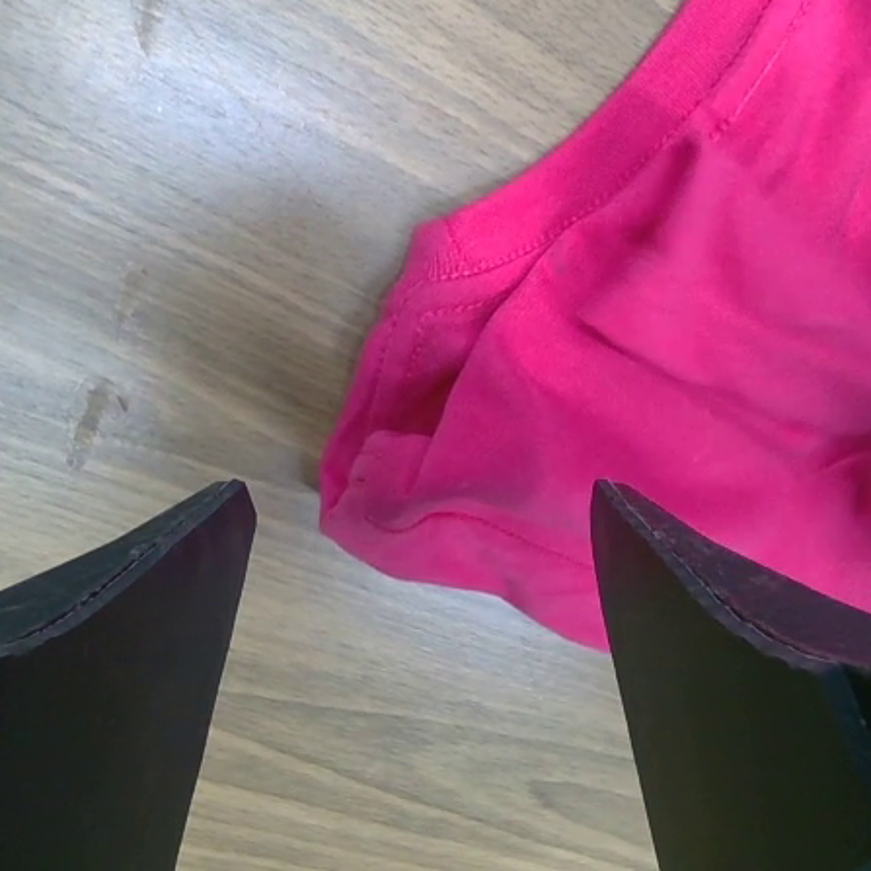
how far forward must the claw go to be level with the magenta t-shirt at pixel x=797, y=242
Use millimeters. Roughly 88 mm ahead of the tips.
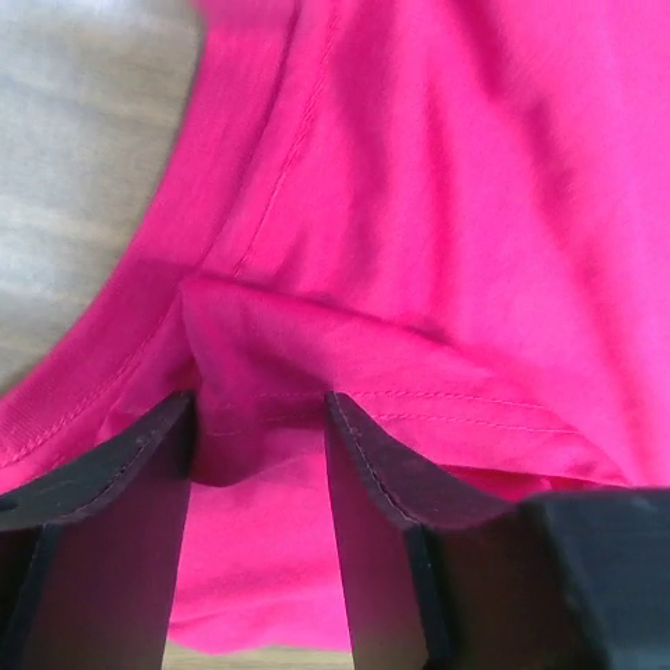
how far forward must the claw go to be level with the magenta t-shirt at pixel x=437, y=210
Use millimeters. Roughly 42 mm ahead of the tips.
